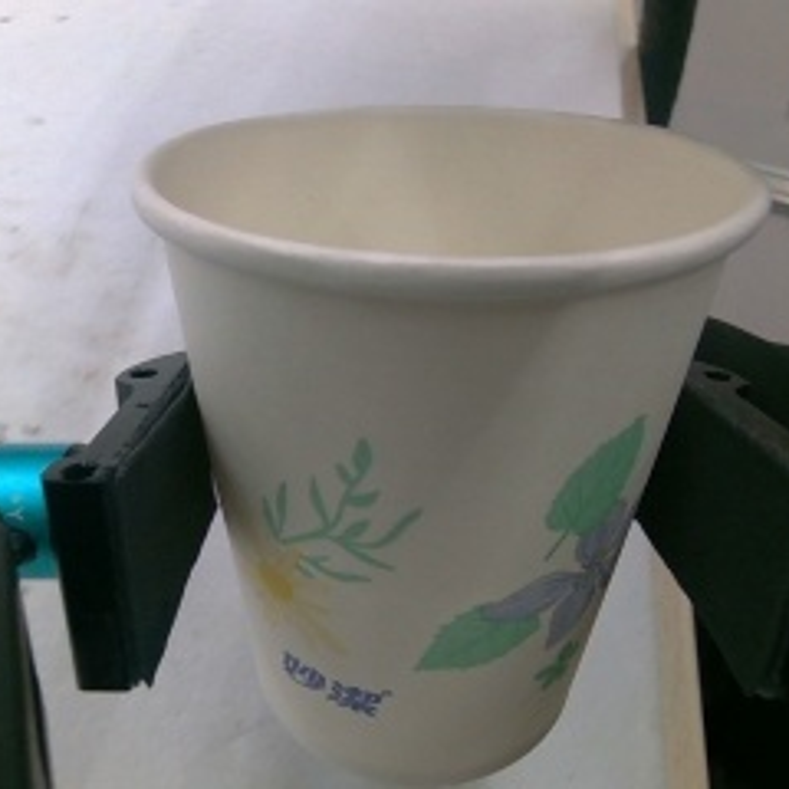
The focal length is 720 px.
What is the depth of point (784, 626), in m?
0.07
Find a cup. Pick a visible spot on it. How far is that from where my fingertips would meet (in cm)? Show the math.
Where the fingertips would meet: pixel (425, 433), depth ≈ 11.2 cm
Cup: pixel (435, 409), depth ≈ 6.3 cm
Ahead = object depth − fingertip depth = 6.3 − 11.2 = -4.9 cm
Right of the fingertips ≈ -0.4 cm
Down from the fingertips ≈ -0.5 cm
Total distance = √(ahead² + right² + down²) = √((-4.9)² + (-0.4)² + (-0.5)²) = 4.9 cm
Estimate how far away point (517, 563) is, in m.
0.07
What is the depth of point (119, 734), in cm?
14.1
